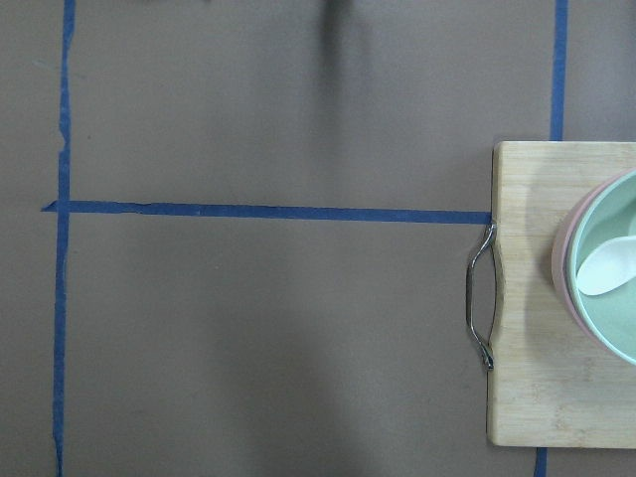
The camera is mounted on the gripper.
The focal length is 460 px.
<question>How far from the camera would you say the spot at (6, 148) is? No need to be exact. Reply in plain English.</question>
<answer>Measured from the camera, the spot at (6, 148) is 38 cm away.</answer>
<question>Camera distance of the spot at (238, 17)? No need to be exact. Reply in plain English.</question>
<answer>The depth of the spot at (238, 17) is 37 cm.</answer>
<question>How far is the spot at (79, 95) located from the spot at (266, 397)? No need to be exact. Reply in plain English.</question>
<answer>The actual distance between the spot at (79, 95) and the spot at (266, 397) is close to 29 cm.</answer>
